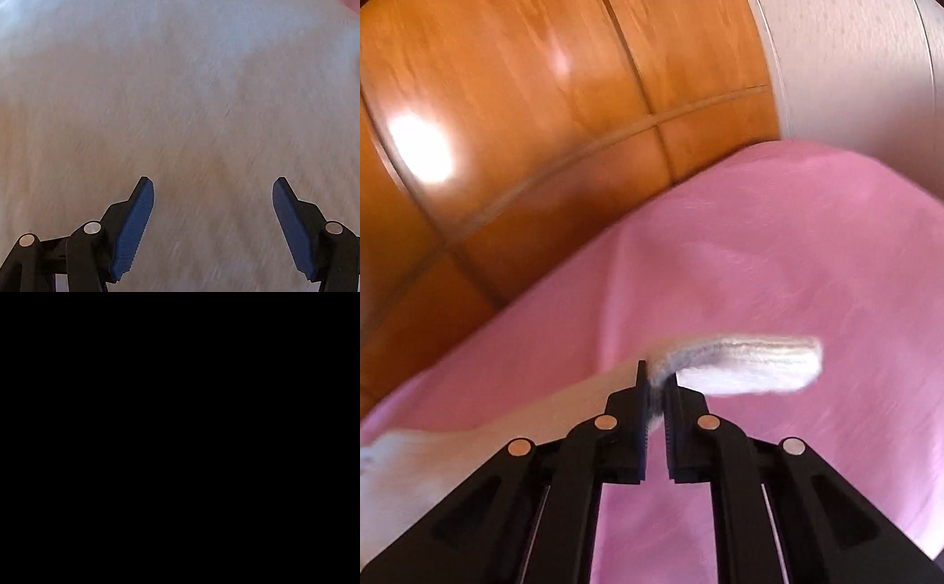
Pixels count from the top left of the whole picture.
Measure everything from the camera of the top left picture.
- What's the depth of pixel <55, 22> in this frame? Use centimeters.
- Roughly 16cm from the viewpoint.
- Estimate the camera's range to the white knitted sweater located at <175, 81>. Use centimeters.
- 15cm, roughly.
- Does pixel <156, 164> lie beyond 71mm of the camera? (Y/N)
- Y
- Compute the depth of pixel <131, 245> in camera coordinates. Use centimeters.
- It's about 8cm away.
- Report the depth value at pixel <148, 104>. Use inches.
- Roughly 6in from the viewpoint.
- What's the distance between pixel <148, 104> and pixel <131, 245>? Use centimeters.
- Just about 8cm.
